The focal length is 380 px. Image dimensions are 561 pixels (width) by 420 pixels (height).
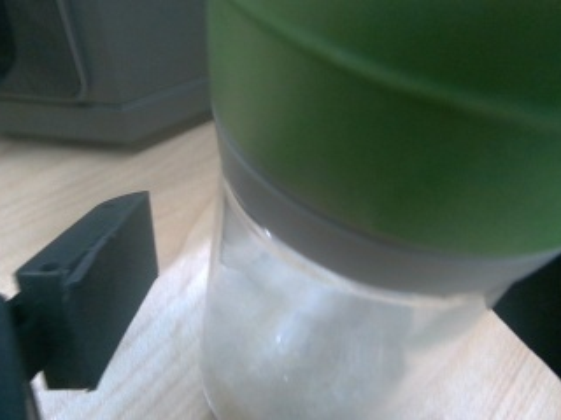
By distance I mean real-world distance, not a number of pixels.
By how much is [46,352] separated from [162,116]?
186 millimetres

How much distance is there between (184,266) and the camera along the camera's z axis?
16.1 cm

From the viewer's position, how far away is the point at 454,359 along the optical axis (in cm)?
15.0

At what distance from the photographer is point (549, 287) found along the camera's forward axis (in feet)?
0.265

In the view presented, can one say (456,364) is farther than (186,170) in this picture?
No

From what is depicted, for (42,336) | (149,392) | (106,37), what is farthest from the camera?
(106,37)

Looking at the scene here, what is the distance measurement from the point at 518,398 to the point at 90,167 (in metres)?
0.223

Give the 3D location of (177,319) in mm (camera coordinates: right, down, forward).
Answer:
(-39, 42, 144)

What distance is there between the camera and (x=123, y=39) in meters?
0.202

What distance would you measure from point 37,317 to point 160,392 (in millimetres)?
76

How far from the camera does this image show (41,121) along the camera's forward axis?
0.218m

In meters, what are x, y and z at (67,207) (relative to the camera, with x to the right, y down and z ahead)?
(-0.101, -0.001, 0.180)

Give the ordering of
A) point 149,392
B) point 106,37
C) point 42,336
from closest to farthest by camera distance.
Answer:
1. point 42,336
2. point 149,392
3. point 106,37

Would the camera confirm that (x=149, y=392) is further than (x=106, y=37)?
No

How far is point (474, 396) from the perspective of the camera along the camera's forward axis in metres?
0.142

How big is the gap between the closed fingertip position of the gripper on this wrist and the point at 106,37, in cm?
16.0

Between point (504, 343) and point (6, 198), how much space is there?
232mm

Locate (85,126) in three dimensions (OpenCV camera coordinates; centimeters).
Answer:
(-11.2, -4.8, 21.7)

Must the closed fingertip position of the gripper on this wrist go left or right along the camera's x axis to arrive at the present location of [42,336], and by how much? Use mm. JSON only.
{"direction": "left", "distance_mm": 51}

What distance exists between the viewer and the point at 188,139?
229 mm

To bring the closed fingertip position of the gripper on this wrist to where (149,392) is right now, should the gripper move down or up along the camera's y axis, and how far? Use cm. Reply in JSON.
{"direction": "down", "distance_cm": 5.4}

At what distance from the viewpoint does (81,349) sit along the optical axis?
0.068 meters

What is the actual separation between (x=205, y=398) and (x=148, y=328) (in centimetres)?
3.3

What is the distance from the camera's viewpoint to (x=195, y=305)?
0.495 feet

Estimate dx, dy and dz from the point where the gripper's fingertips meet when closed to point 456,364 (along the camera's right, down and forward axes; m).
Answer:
(0.060, 0.053, 0.035)

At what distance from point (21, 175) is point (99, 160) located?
3.7 centimetres
